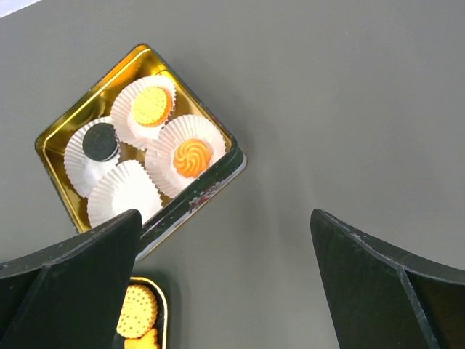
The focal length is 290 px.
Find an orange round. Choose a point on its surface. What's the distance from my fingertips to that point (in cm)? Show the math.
Where the fingertips would meet: at (225, 215), depth ≈ 14.9 cm
Orange round: at (150, 106), depth ≈ 32.6 cm
Forward = object depth − fingertip depth = 32.6 − 14.9 = 17.7 cm
Right of the fingertips ≈ -9.0 cm
Down from the fingertips ≈ -10.1 cm
Total distance = √(forward² + right² + down²) = √(17.7² + (-9.0)² + (-10.1)²) = 22.3 cm
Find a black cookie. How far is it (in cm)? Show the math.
Pixel: (100, 141)
Edges: (99, 123), (99, 161)
Span in the image = 161 − 123 = 38 px
Physical span ≈ 4.6 cm
Distance = focal length × physical span / span in the image = 290 × 4.6 / 38 = 35.1 cm
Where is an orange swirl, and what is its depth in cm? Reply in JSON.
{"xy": [192, 158], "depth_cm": 29.9}
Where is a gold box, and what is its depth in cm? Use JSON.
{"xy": [51, 134], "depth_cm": 31.9}
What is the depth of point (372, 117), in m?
0.275
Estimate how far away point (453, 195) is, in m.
0.241
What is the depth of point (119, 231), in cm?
11.9
